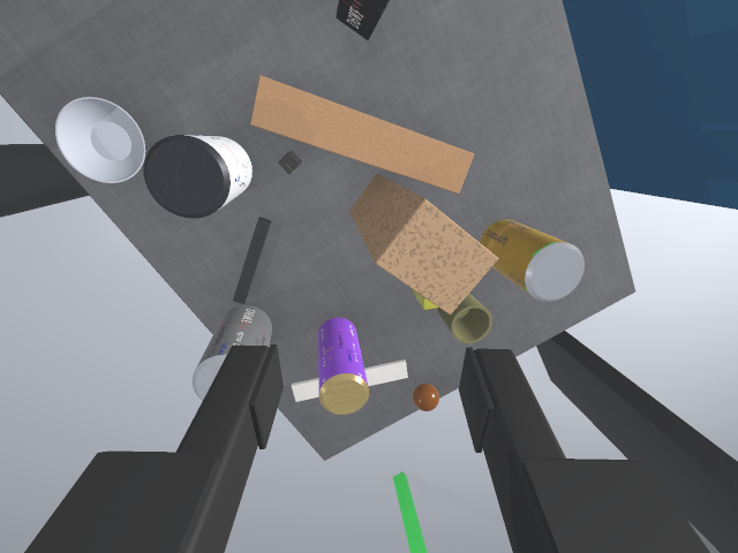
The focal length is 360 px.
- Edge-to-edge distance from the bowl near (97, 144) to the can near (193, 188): 4 cm
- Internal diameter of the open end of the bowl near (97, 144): 8 cm
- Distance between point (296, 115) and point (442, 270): 19 cm
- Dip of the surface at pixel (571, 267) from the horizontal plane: 0°
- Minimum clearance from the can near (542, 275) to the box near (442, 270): 9 cm
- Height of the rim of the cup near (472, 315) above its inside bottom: 6 cm
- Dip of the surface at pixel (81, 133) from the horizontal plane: 36°
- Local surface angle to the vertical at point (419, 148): 90°
